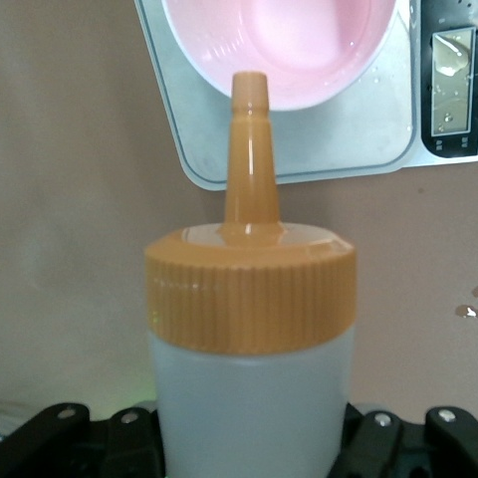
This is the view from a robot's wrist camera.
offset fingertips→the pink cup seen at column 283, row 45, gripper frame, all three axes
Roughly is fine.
6 millimetres to the right, then 155 millimetres up, then 51 millimetres forward

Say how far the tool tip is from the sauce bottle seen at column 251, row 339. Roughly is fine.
86 millimetres

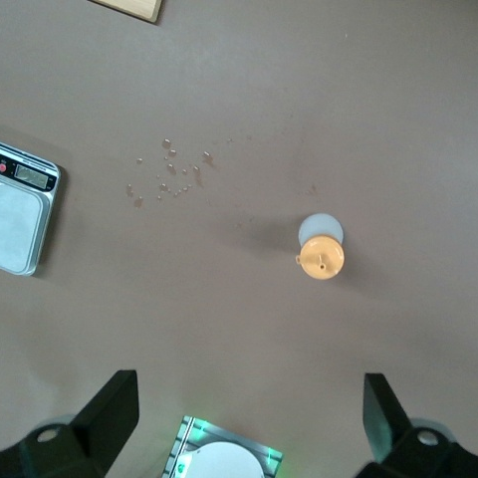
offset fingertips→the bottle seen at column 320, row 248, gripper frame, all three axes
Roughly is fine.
62 millimetres to the right, then 16 millimetres up, then 298 millimetres forward

